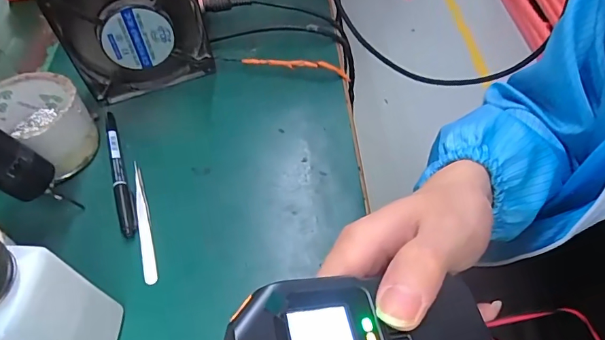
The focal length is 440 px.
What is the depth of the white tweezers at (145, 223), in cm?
34.1
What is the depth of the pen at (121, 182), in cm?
37.0
